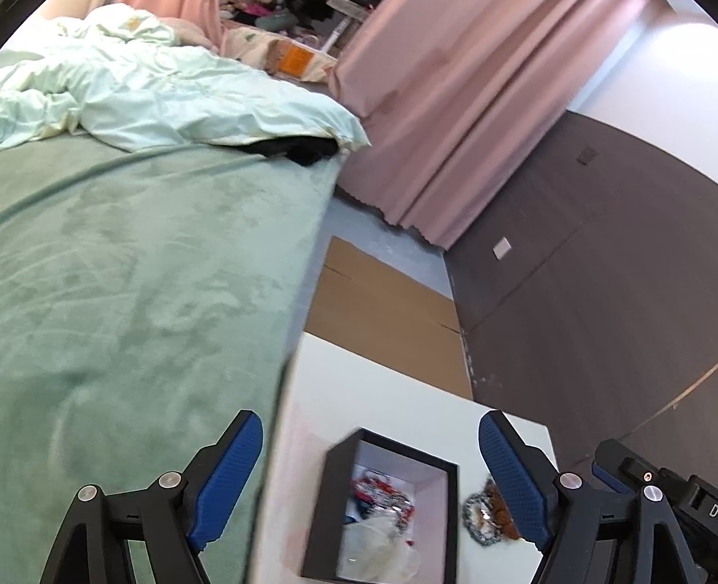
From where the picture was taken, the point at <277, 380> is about 290 mm away.
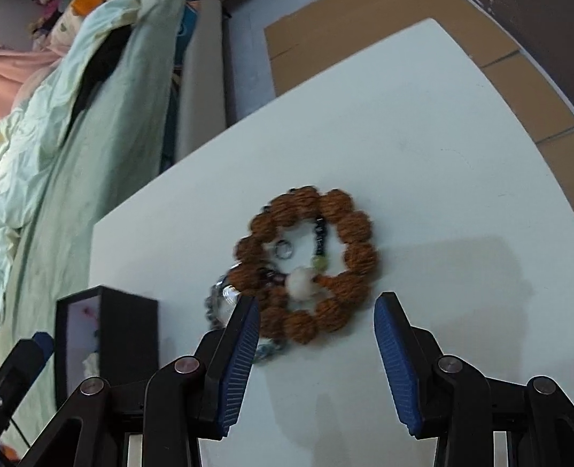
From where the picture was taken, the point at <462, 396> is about 62 mm away.
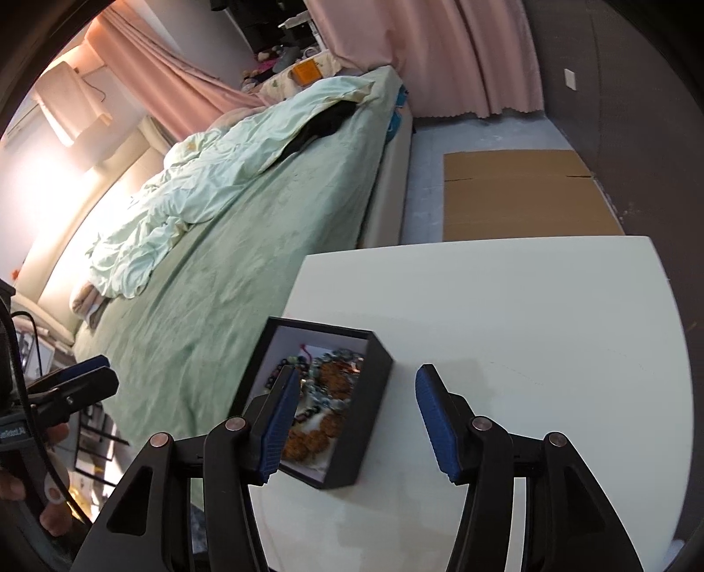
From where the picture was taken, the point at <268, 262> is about 383 mm away.
